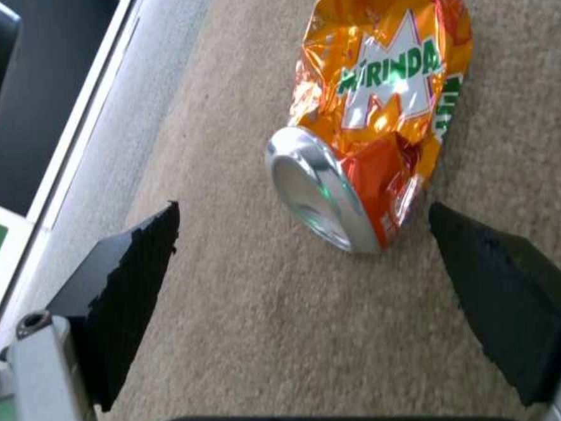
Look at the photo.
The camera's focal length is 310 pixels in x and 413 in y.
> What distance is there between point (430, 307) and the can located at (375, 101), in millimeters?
Close to 71 millimeters.
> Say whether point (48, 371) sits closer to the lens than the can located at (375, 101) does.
yep
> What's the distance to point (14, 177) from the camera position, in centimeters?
Somewhere near 467.4 centimeters.
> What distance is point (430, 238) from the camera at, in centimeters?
13.0 centimeters from the camera.
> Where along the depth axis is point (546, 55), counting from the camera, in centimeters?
Around 11.9 centimeters.
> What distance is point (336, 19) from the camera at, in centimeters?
The camera is 15.8 centimeters from point (336, 19).
